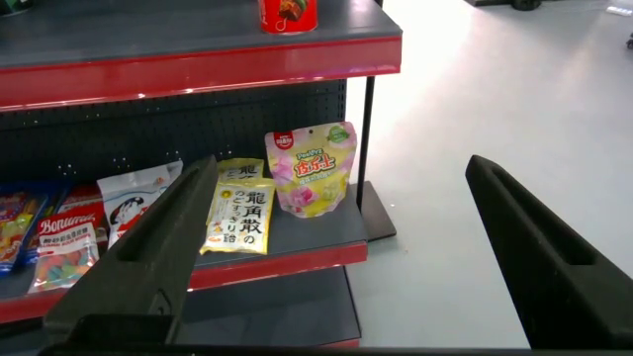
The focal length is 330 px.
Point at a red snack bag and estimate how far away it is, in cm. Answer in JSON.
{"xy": [69, 231], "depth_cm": 64.7}
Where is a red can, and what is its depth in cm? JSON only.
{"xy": [289, 16], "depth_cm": 34.6}
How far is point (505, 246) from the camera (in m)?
0.101
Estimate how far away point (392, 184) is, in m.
1.532
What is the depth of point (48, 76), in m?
0.322
